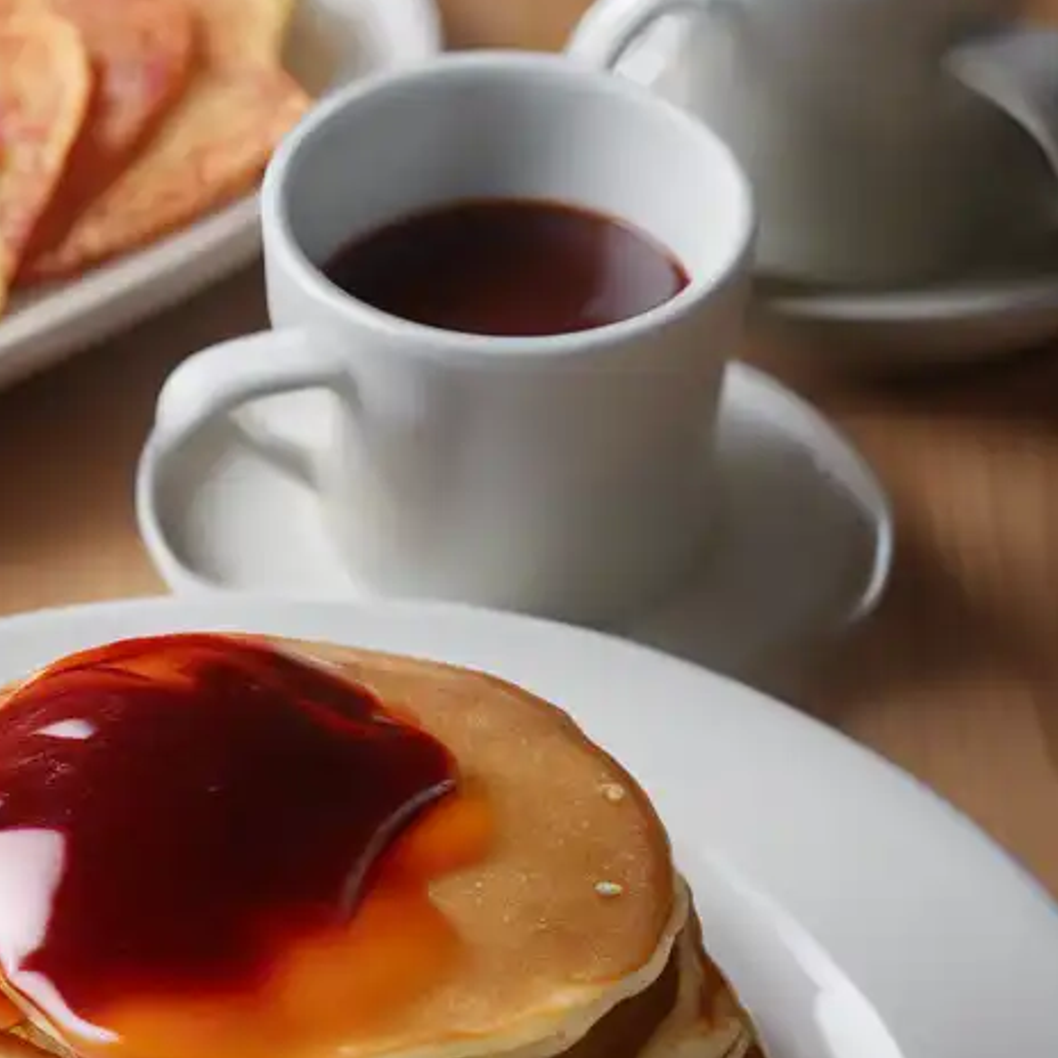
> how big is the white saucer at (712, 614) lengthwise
Approximately 14.6 centimetres.
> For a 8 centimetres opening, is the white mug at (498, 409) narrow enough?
No.
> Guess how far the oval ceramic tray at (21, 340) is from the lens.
Approximately 91.8 centimetres.
